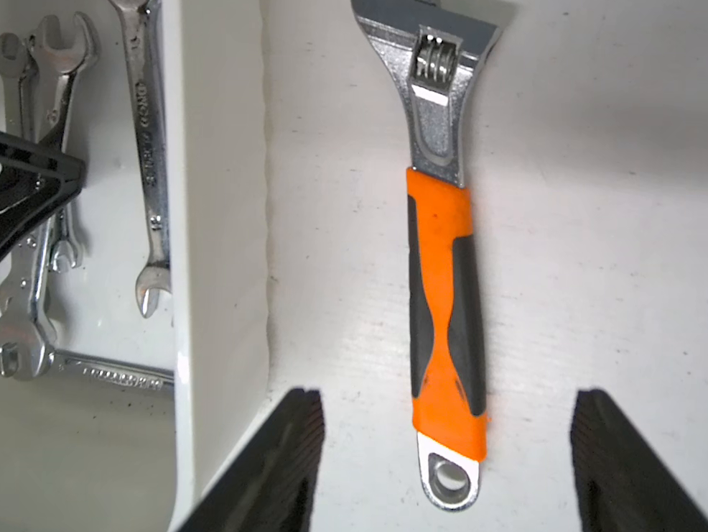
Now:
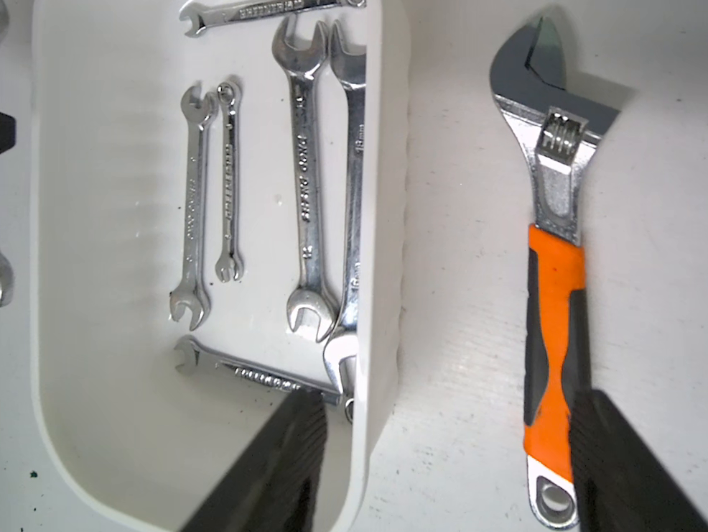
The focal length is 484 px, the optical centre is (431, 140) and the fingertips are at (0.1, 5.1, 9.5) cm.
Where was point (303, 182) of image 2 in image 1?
[145, 139]
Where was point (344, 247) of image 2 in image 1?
[186, 210]
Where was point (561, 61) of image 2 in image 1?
out of view
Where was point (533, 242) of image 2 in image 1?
[411, 188]
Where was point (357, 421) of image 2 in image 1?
[180, 406]
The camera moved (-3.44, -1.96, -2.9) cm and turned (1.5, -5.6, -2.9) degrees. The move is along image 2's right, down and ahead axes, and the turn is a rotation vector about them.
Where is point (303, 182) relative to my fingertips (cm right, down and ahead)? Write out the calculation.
Match in image 1: (145, 139)
Lens distortion: small
Without the rotation = (145, 139) rotated by (-1.5, 5.6, 2.9) degrees = (206, 139)
Parallax in x = 206 − 303 = -97 px
Pixels from centre = 206 − 431 = -225 px
Depth = (focal length × move right − pixels from centre × move ahead) ÷ parallax = (484 × (-3.44) − (-225) × (-2.9)) ÷ (-97) = (-1664.96 − 652.5) ÷ (-97) = -2317.46 ÷ (-97) = 23.9 cm
Right of the camera ≈ -6.3 cm
Down from the camera ≈ 1.9 cm
Offset = (right, down, depth) − fingertips = (-6.3, 1.9, 23.9) − (0.1, 5.1, 9.5) = (-6.4, -3.2, 14.4) cm
Between the fingers? no
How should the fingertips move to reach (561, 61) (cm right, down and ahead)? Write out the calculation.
Match in image 1: out of view, so can't triangulate
Depth by eye ≈ 20.1 cm
Right of the camera ≈ 5.4 cm
Down from the camera ≈ -3.1 cm
Offset = (right, down, depth) − fingertips = (5.4, -3.1, 20.1) − (0.1, 5.1, 9.5) = (5.3, -8.2, 10.6) cm
Between the fingers? no
